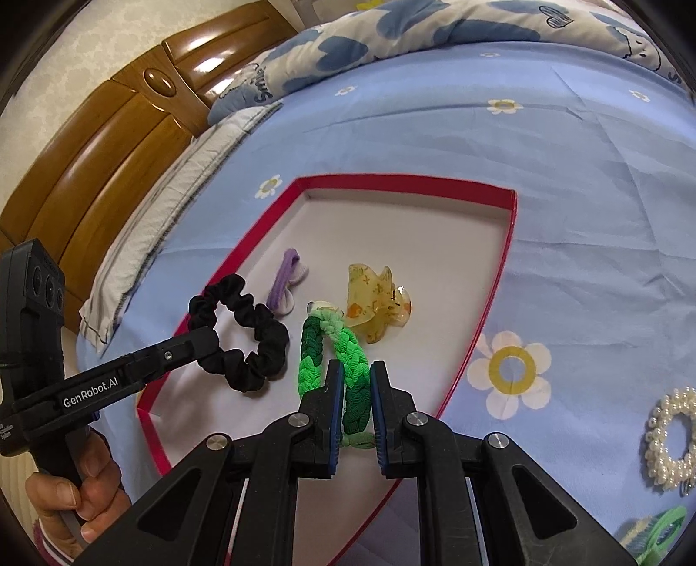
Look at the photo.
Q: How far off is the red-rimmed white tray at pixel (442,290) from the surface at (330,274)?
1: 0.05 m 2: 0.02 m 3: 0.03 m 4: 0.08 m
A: 4: 0.08 m
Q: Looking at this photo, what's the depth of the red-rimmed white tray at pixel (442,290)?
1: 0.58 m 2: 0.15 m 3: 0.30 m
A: 2: 0.15 m
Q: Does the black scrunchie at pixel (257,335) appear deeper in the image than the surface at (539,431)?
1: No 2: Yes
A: 2: Yes
